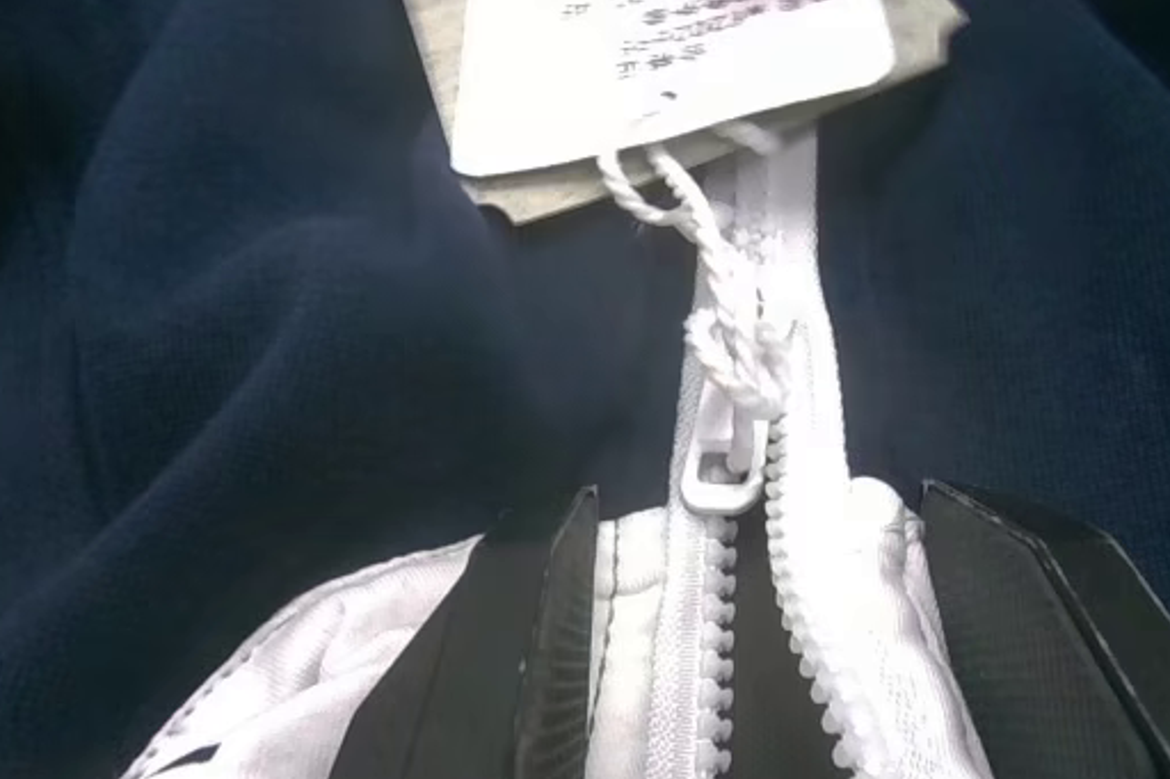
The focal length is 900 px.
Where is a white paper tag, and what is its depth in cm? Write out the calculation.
Location: (631, 23)
Opposite edges: (465, 37), (890, 37)
Size in pixels = 890 − 465 = 425 px
Physical size ≈ 6.1 cm
Distance = focal length × physical size ÷ size in pixels = 900 × 6.1 ÷ 425 = 12.9 cm
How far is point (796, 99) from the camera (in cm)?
11.8
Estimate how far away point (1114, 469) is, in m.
0.10
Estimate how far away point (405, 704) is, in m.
0.07
